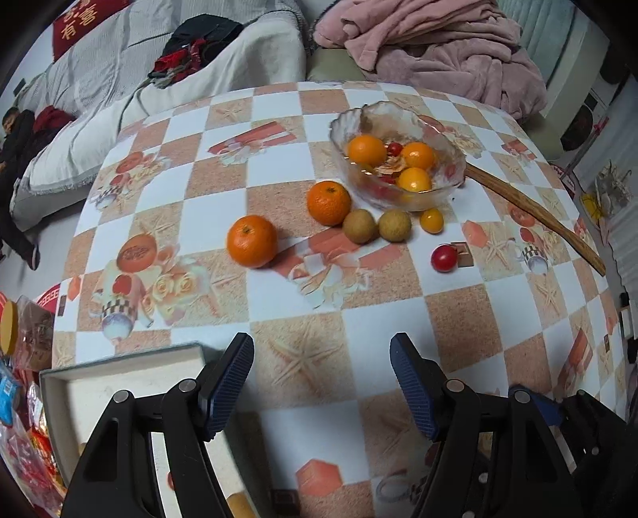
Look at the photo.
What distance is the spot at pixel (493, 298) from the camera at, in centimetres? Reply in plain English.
Measured from the camera, the spot at pixel (493, 298) is 17.9 cm away.

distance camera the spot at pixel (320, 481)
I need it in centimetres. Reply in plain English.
The spot at pixel (320, 481) appears at a camera distance of 12.2 cm.

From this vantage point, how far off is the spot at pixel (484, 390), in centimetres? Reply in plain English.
The distance from the camera to the spot at pixel (484, 390) is 14.7 cm.

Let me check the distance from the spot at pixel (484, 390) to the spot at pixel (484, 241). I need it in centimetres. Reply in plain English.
The direct distance between the spot at pixel (484, 390) and the spot at pixel (484, 241) works out to 14.0 cm.

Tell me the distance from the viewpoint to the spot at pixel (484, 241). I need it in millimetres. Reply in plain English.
The distance from the camera to the spot at pixel (484, 241) is 203 mm.

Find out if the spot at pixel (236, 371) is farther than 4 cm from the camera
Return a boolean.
true

